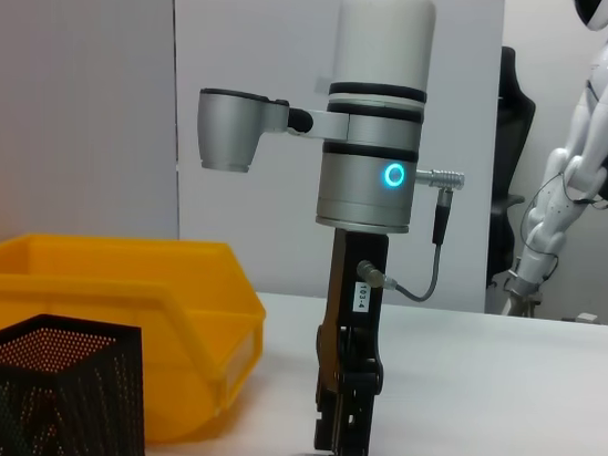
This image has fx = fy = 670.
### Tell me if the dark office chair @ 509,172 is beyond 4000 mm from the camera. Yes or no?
no

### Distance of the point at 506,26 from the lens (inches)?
102.3 in

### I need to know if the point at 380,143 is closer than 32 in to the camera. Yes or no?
yes

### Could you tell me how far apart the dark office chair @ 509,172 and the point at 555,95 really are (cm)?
33.3 cm

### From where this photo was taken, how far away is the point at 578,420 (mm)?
524 mm

